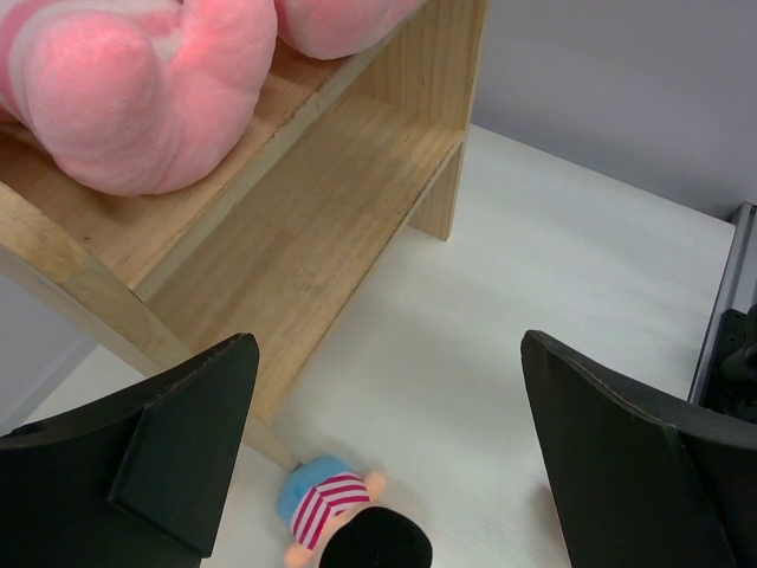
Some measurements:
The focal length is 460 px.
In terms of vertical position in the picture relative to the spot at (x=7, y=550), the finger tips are further up.
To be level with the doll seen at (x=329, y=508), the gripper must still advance 4.2 centimeters.
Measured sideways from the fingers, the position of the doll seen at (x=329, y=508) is 5.6 centimeters left.
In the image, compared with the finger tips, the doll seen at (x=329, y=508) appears lower.
